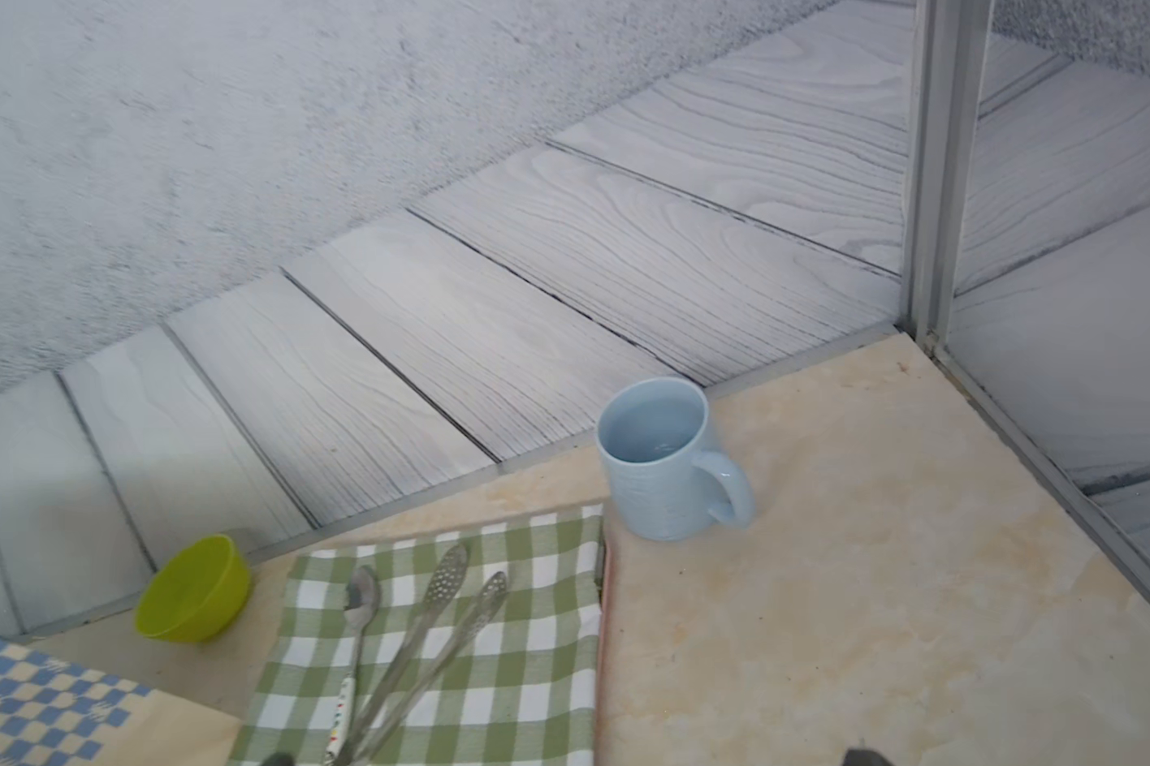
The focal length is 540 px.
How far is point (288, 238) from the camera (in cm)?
43.3
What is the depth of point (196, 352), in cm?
47.8
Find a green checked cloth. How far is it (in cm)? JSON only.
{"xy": [479, 694], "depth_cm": 39.7}
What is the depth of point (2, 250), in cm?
42.0
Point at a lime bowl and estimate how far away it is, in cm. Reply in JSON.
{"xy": [195, 590], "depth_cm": 56.4}
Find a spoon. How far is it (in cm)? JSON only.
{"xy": [365, 592], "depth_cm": 49.2}
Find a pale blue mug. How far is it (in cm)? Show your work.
Location: (666, 466)
Edges: (607, 477), (719, 446)
Span in pixels = sqrt((719 - 607)**2 + (477 - 446)**2) = 116 px
True span ~ 8.1 cm
Distance = focal length * true span / span in pixels = 540 * 8.1 / 116 = 37.7 cm
